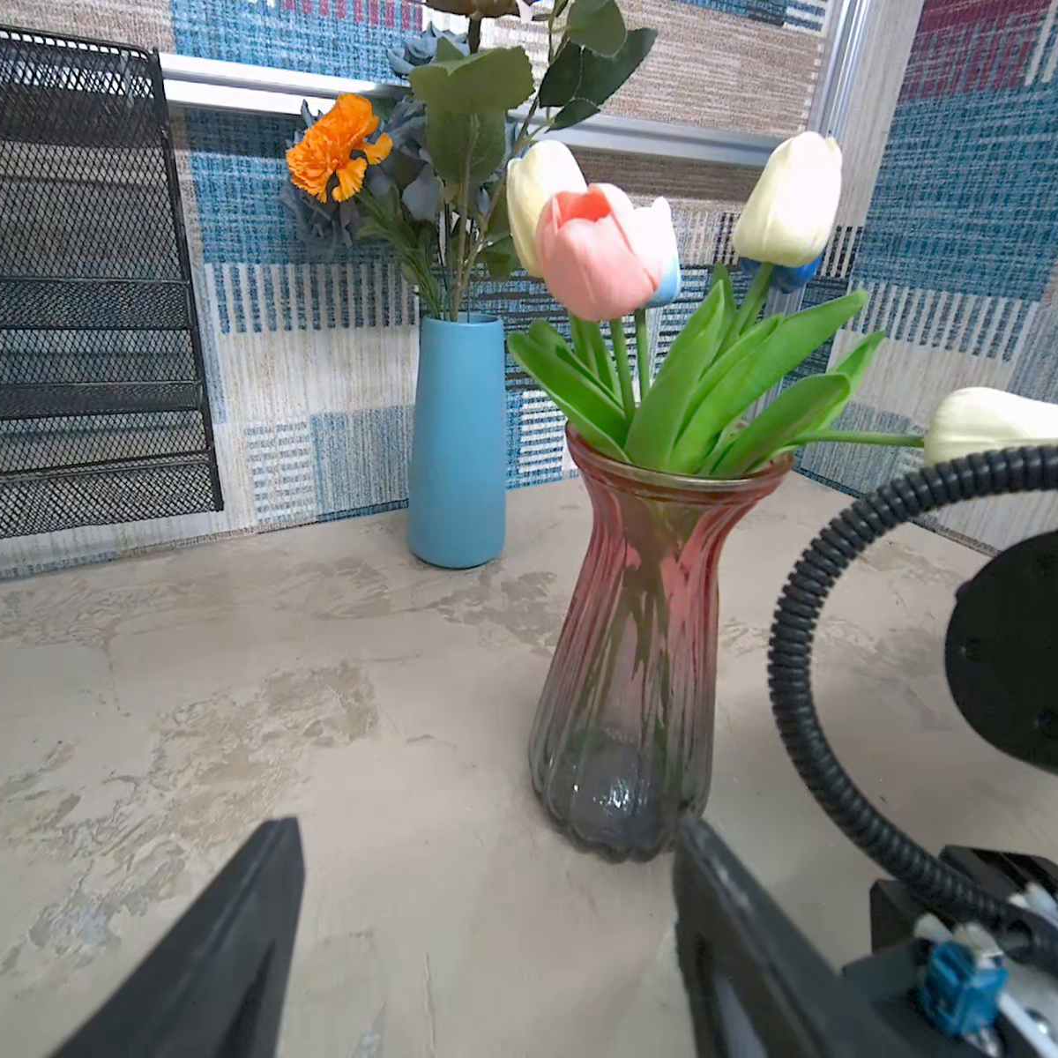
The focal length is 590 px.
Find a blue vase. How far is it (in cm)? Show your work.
Pixel: (458, 460)
Endpoints: (455, 568), (462, 320)
Size in pixels = √((462 - 455)² + (568 - 320)²) = 248 px
Real size ≈ 21.3 cm
Distance from the camera = focal length · real size / size in pixels = 590 · 21.3 / 248 = 50.7 cm
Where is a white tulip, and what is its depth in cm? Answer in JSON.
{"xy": [982, 420], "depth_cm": 20.6}
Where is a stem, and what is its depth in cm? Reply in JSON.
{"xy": [617, 321], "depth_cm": 21.5}
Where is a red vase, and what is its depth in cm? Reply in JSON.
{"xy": [623, 725], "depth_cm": 29.1}
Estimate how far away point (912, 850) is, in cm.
15.3
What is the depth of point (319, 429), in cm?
66.1
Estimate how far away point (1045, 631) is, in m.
0.151
